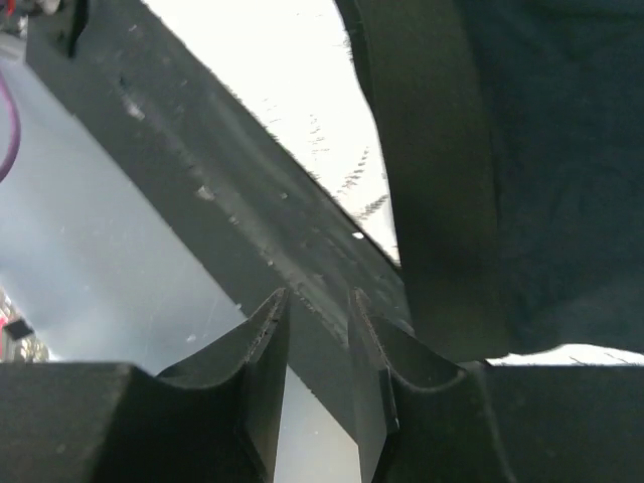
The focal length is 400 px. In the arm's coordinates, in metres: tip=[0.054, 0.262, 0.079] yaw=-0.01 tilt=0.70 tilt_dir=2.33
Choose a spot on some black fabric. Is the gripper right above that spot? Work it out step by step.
Black fabric: at (559, 62)
Going straight down, the gripper lands at: (387, 238)
Gap right in the picture ≈ 0.062 m
Gap up in the picture ≈ 0.081 m
Picture right, in the arm's axes = (cos(yaw), sin(yaw)) = (cos(-0.01), sin(-0.01)) = (1.000, -0.010)
Picture up, in the arm's axes = (-sin(yaw), cos(yaw)) = (0.010, 1.000)
Move = gap right × picture right + gap up × picture up = 0.062 × (1.000, -0.010) + 0.081 × (0.010, 1.000) = (0.063, 0.080) m
Goal = tip + move = (0.054, 0.262) + (0.063, 0.080) = (0.117, 0.342) m
Length of the move = √(0.063² + 0.080²) = 0.102 m
Lined up (within 0.02 m)? 0.102 ≥ 0.02, so no
